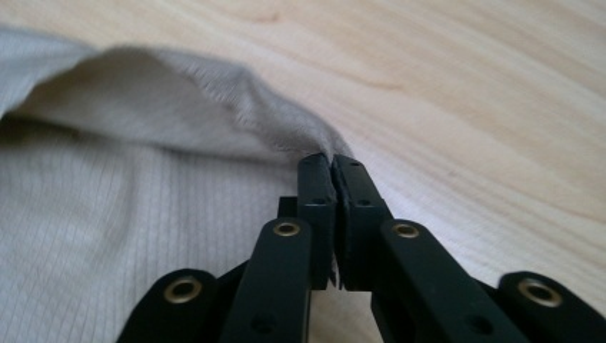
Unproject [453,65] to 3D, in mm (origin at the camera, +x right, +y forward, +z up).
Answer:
(70, 144, 49)

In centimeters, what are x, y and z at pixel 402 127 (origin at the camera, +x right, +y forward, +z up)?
(4.1, 12.9, 1.8)

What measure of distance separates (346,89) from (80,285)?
120 millimetres

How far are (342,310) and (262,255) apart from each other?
54 millimetres

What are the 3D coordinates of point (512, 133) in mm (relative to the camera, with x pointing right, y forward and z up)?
(91, 133, 16)

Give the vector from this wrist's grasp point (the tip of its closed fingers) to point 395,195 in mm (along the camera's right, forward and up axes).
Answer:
(26, 6, -3)

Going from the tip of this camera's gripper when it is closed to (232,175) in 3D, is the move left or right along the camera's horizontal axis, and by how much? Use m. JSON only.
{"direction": "left", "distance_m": 0.032}

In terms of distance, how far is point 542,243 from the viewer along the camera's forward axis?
11.7 centimetres

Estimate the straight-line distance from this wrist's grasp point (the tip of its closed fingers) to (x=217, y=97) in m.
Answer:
0.052

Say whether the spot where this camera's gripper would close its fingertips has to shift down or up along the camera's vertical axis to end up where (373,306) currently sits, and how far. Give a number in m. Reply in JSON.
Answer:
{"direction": "down", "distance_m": 0.027}

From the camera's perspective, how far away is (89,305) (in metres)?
0.096

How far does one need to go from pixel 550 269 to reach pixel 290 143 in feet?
0.348

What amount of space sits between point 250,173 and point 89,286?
0.062m

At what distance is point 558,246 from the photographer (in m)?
0.117

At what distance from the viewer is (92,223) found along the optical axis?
0.089m

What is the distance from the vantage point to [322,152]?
10.8cm

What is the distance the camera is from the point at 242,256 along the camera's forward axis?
0.298ft

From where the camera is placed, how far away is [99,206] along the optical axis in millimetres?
92

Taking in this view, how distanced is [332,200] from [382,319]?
3.0 centimetres

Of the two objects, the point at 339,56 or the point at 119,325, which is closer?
the point at 119,325

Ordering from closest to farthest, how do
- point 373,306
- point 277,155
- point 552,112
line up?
point 373,306 < point 277,155 < point 552,112

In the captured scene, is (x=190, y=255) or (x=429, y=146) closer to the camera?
(x=190, y=255)

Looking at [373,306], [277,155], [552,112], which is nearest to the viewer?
[373,306]

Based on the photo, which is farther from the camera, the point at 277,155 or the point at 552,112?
the point at 552,112

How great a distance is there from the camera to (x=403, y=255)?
63 mm

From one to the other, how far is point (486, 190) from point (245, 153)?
9.5cm

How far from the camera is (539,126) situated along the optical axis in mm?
136
